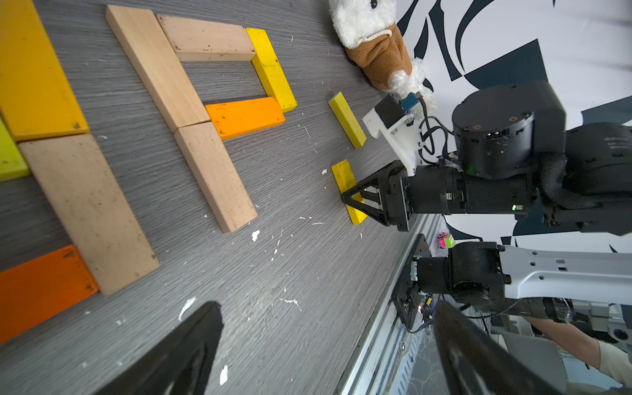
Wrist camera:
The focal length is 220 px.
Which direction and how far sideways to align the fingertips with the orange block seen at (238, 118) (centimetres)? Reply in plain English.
From here, 8.2 centimeters left.
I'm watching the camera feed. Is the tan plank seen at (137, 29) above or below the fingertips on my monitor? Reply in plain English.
The tan plank seen at (137, 29) appears above the fingertips in the image.
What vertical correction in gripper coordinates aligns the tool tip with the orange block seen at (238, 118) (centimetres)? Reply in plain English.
Move the gripper 4.9 centimeters up.
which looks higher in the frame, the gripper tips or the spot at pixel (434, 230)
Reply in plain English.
In the frame, the spot at pixel (434, 230) appears higher than the gripper tips.
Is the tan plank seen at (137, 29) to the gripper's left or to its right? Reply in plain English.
Left, judging by the image.
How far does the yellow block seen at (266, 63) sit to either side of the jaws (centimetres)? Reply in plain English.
That's 6.4 centimeters left.
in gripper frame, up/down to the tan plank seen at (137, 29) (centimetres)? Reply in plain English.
Go 11.4 centimeters up.
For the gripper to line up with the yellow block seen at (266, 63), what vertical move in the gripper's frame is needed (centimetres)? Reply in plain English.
Moving 9.5 centimeters up aligns it.
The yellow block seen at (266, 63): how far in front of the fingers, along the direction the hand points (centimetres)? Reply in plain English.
Around 23.3 centimeters to go.
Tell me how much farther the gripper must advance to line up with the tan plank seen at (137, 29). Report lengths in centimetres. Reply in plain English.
It's 13.8 centimeters.
